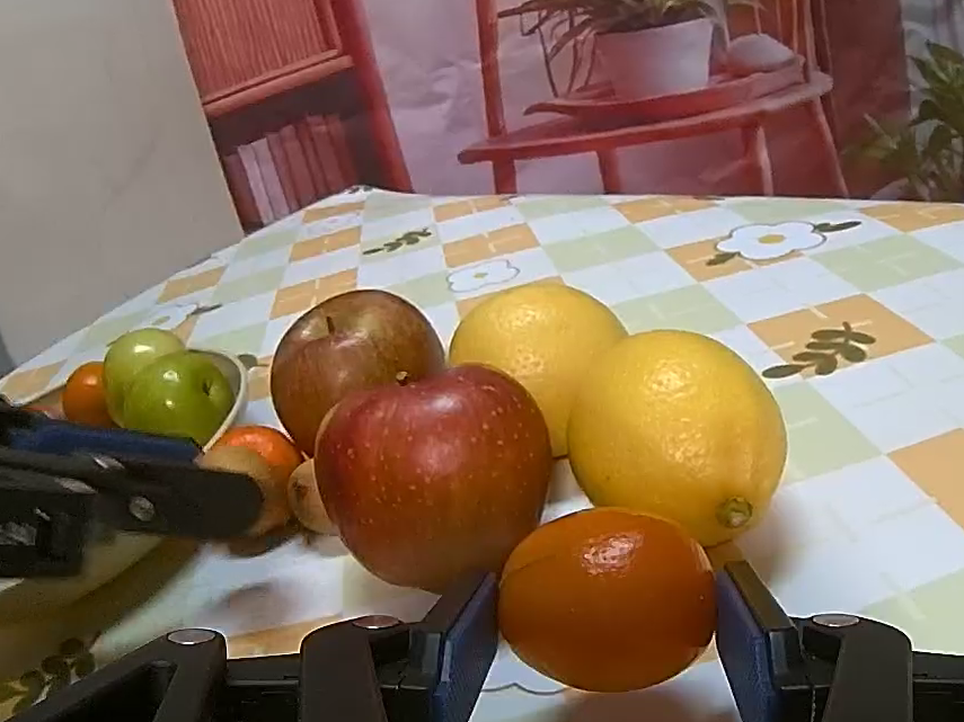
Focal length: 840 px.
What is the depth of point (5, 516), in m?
0.12
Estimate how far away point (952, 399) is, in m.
0.26
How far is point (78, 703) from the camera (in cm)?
6.9
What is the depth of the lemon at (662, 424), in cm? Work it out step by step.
Real size ~ 5.8 cm
Opposite edges: (575, 392), (783, 470)
Size in the image = sqrt((783 - 575)**2 + (470 - 392)**2) = 222 px
Depth = focal length * real size / size in the image = 840 * 5.8 / 222 = 21.9 cm
